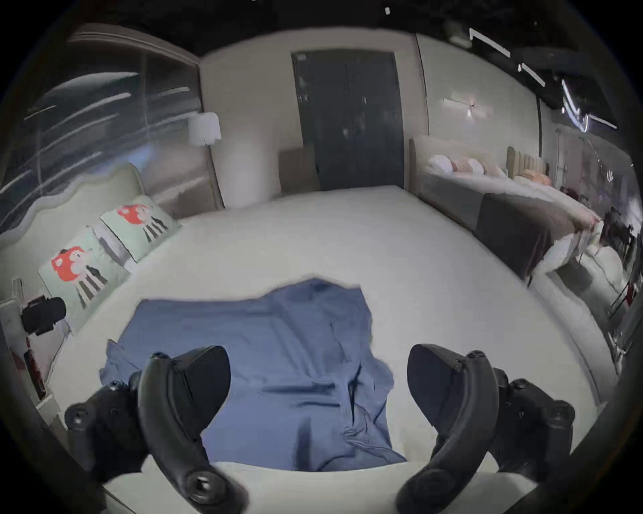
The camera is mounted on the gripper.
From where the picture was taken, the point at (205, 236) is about 0.795 m away.
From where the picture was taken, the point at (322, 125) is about 2.171 m away.
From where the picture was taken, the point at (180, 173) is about 1.654 m away.
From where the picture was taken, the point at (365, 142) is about 2.314 m away.
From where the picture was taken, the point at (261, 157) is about 2.322 m away.
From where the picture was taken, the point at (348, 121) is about 2.147 m away.
